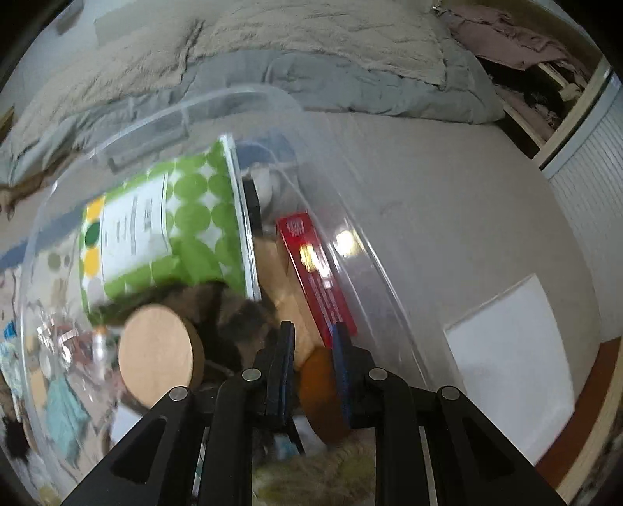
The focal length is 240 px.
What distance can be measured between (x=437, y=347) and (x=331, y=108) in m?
0.55

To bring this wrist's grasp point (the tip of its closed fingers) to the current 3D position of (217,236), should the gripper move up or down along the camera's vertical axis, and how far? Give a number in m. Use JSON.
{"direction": "up", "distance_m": 0.059}

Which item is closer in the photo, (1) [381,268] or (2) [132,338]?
(2) [132,338]

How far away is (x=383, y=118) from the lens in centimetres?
49.0

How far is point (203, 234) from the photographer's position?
0.509ft

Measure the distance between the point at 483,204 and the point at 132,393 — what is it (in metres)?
0.61

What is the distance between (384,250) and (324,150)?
22.7 cm

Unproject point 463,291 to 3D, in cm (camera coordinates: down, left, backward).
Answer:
(3.8, -24.1, -32.9)

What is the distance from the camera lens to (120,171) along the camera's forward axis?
360 mm

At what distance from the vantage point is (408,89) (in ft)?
1.56

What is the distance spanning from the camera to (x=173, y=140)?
41.0 centimetres

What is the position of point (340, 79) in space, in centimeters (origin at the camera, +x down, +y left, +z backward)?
(-47.1, -6.8, -46.3)

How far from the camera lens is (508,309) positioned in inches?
12.73

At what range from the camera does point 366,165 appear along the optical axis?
41.4 centimetres

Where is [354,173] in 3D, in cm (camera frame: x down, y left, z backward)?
(-16.7, -7.3, -40.1)

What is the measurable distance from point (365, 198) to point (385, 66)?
44.9 centimetres

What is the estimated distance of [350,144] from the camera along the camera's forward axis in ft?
1.43

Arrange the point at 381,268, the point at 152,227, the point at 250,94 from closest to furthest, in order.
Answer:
1. the point at 152,227
2. the point at 381,268
3. the point at 250,94

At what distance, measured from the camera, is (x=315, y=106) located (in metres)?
0.48

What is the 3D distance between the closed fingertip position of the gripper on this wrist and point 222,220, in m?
0.10

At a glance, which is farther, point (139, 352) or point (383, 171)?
point (383, 171)

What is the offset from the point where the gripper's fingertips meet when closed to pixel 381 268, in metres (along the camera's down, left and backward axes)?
(-0.035, -0.094, -0.198)

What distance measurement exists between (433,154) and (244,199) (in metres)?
0.47

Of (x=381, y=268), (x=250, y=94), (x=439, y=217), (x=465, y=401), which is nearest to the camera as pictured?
(x=465, y=401)

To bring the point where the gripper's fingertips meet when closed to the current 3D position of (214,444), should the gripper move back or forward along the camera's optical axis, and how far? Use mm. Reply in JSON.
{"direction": "back", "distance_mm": 83}

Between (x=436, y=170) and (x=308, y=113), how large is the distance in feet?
1.03

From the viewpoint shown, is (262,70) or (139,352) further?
(262,70)
